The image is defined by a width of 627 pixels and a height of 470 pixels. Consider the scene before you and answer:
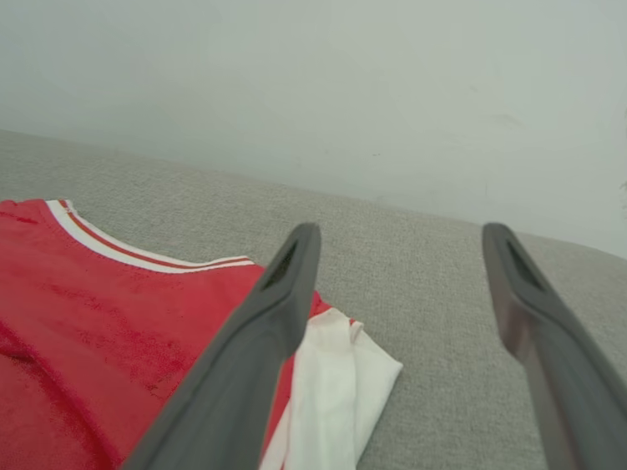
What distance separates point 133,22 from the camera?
56.0 centimetres

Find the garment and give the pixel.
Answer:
(31,334)

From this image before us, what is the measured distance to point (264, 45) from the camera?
529 mm

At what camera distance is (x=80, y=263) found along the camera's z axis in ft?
0.90

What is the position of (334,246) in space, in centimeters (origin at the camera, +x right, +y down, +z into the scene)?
(1.7, 0.9, 32.6)

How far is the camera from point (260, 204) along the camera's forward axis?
37.5cm

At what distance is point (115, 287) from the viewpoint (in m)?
0.26

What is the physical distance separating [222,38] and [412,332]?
461 millimetres

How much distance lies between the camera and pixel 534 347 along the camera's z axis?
0.07 meters

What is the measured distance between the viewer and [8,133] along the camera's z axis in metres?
0.46

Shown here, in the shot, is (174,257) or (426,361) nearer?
(426,361)

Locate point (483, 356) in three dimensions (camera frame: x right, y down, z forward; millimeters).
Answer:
(106, 77, 245)

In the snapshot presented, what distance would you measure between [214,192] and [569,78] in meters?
0.44

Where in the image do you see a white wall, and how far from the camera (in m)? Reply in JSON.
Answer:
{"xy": [398, 42], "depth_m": 0.482}

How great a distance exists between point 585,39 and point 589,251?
0.849 ft

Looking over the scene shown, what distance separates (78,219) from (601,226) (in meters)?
0.62

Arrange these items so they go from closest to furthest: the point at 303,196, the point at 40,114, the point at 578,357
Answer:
the point at 578,357
the point at 303,196
the point at 40,114

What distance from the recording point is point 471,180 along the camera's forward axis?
551 millimetres

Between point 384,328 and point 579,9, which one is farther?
point 579,9
